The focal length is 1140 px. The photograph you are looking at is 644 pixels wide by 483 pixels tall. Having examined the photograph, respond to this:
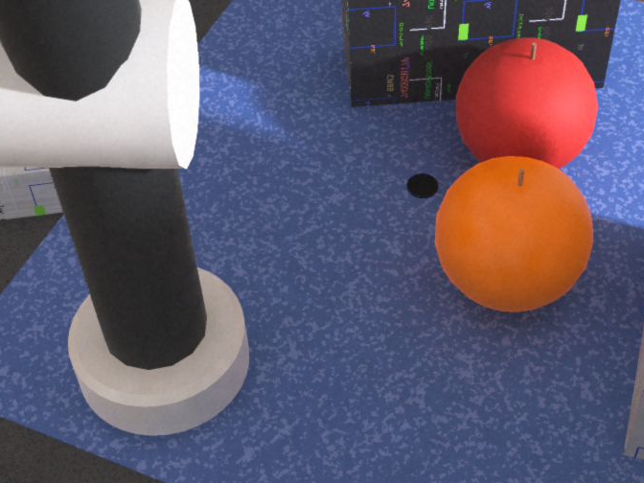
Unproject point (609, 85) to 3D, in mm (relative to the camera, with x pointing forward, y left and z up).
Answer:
(723, -184, 100)

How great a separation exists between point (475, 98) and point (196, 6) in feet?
0.813

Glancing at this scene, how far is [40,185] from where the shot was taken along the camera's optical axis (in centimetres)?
65.1

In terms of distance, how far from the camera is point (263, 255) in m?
0.644

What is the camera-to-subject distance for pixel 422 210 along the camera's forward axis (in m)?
0.661

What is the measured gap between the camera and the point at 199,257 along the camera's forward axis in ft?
2.116

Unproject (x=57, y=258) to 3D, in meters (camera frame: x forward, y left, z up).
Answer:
(0.649, 0.150, -0.010)

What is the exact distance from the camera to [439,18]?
668 mm

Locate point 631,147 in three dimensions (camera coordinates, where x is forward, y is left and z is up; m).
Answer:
(0.687, -0.188, 0.058)

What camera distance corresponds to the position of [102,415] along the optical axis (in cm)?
57.1

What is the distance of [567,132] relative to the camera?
24.67 inches

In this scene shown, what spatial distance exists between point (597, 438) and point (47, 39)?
33.2cm

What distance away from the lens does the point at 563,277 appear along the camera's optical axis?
56.9 cm

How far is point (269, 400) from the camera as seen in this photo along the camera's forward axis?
58.2cm

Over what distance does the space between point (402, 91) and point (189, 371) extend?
9.83 inches

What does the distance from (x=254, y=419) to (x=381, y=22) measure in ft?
0.811

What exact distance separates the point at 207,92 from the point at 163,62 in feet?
1.063

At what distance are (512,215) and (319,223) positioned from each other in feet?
0.450
